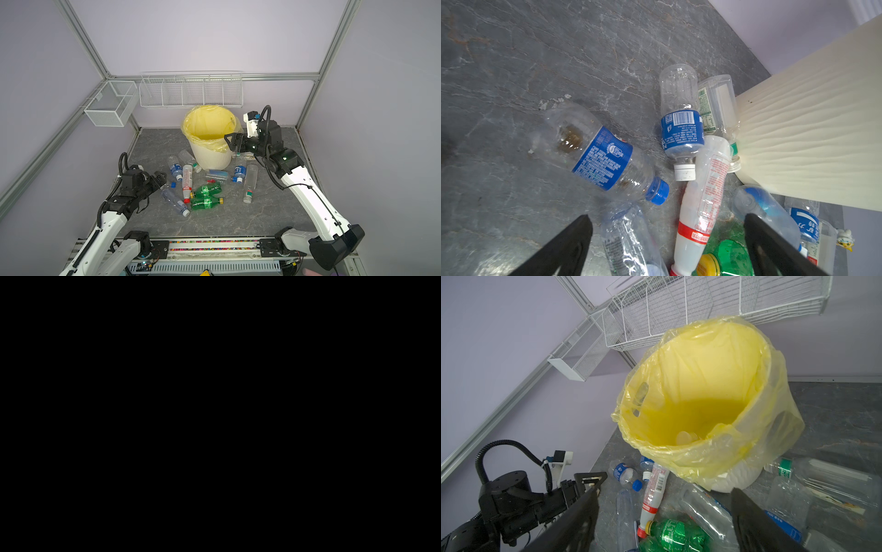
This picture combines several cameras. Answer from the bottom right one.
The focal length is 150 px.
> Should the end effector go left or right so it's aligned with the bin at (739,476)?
right
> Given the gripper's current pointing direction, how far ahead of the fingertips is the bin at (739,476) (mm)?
approximately 152 mm
